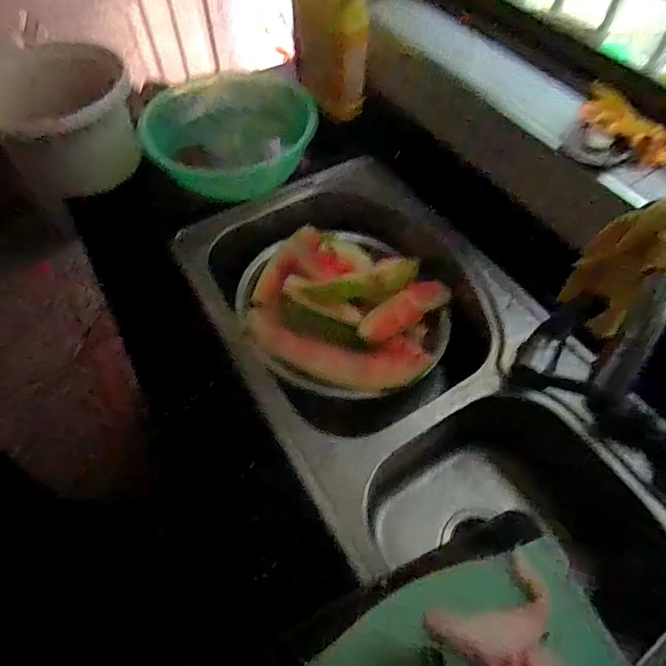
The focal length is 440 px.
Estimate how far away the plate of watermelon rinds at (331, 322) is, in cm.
72.4
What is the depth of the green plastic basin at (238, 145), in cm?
79.7
